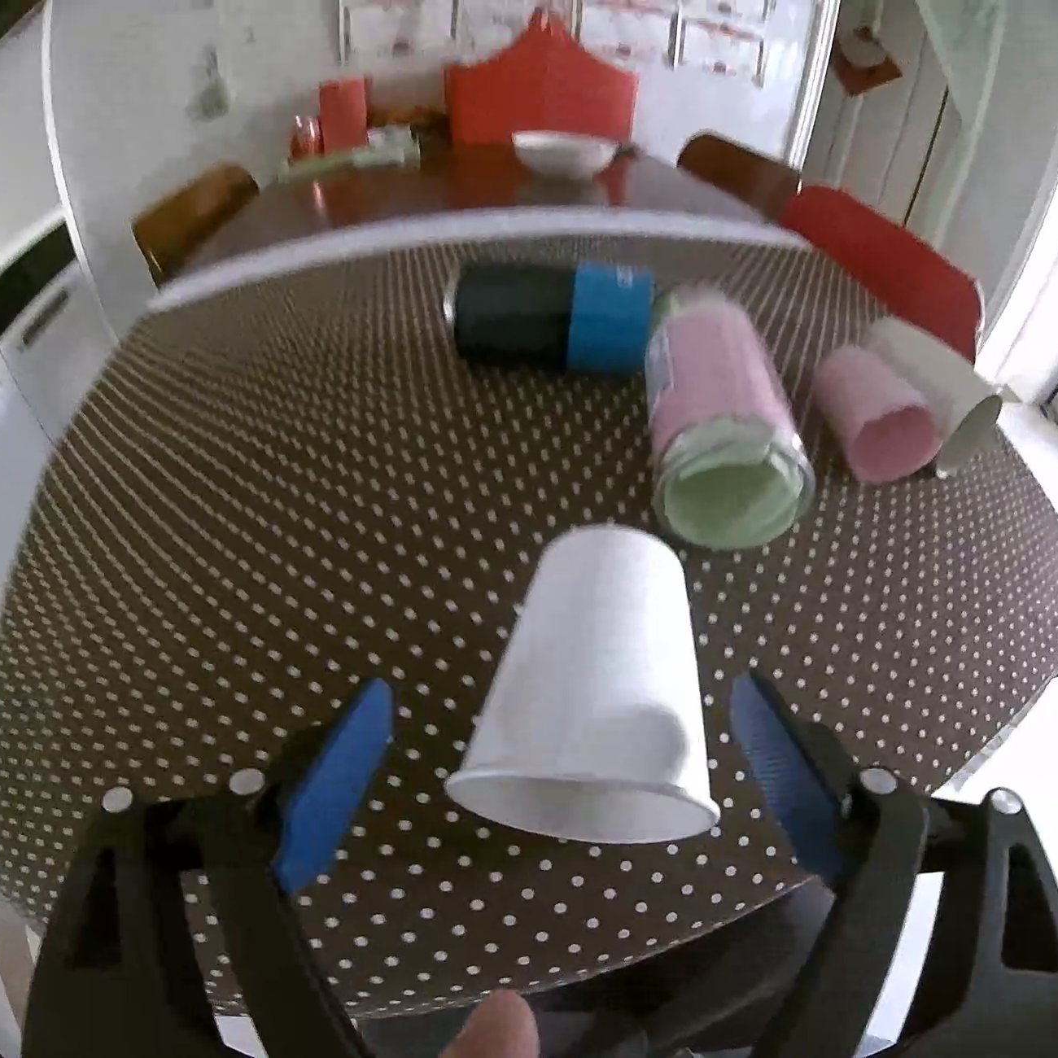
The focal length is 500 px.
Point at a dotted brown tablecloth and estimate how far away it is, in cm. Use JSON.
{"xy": [271, 530], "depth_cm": 21.3}
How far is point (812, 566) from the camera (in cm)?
22.4
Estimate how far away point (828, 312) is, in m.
0.41
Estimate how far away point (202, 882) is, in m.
0.12
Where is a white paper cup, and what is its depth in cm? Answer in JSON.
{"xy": [596, 692], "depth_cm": 11.3}
